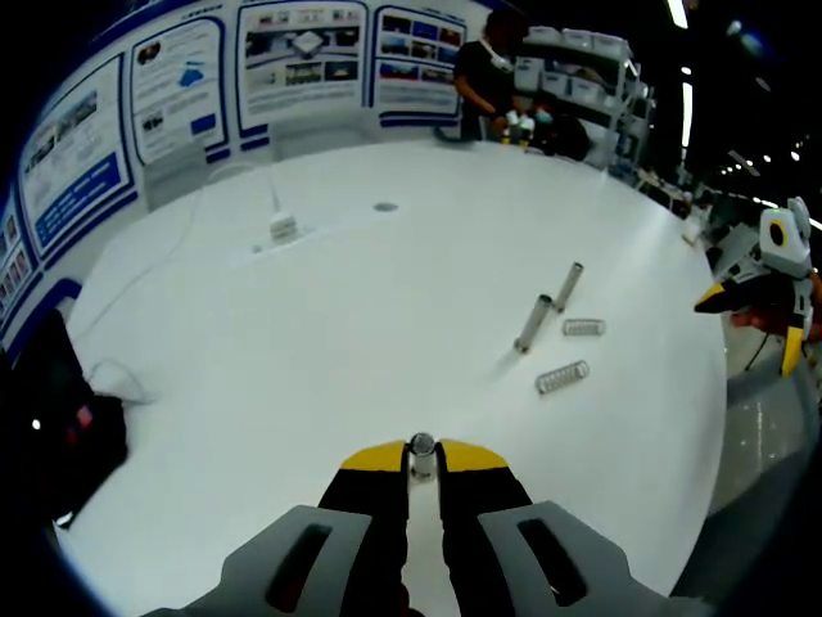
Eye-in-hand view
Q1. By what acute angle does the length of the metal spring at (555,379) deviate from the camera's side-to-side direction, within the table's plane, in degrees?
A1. 14°

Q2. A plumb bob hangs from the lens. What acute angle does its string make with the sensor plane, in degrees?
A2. 44°

